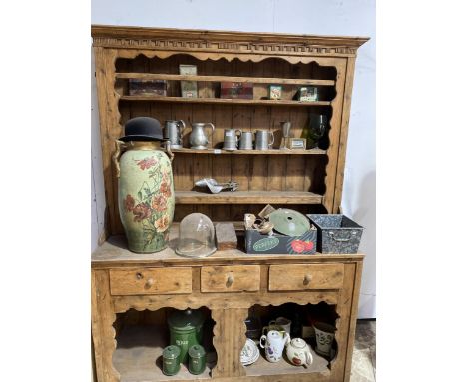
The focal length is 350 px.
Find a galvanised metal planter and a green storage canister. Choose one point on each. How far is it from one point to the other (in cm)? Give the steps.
Galvanised metal planter: at (336, 233), depth ≈ 186.3 cm
Green storage canister: at (186, 330), depth ≈ 203.7 cm
Gap across the image ≈ 102.0 cm
Depth gap = 203.7 - 186.3 = 17.4 cm
Total distance = √(gap across the image² + depth gap²) = √(102.0² + 17.4²) = 103.5 cm
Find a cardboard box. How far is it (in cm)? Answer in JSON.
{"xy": [280, 243], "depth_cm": 184.8}
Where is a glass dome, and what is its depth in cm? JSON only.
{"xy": [196, 236], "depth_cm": 193.7}
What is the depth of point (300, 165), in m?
2.263
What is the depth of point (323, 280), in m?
1.884
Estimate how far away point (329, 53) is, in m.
1.972
